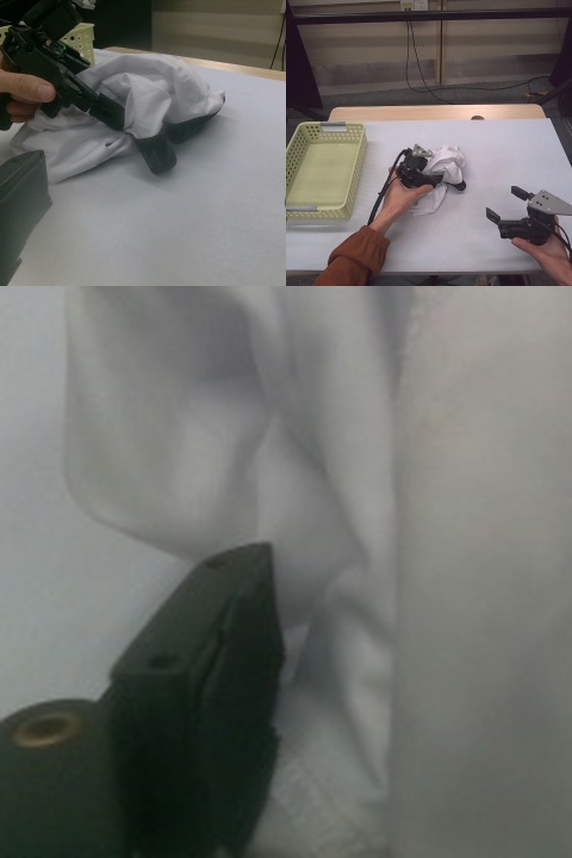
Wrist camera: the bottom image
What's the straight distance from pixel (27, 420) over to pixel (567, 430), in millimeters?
~128 mm

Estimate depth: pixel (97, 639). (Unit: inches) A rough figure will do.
Pixel (97, 639) sits about 5 in away.

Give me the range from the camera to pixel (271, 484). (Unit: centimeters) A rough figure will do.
I'd say 11 cm.

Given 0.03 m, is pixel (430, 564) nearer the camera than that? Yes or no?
No.

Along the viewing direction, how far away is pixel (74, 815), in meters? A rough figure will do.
Its depth is about 0.06 m.

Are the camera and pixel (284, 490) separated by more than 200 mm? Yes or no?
No.

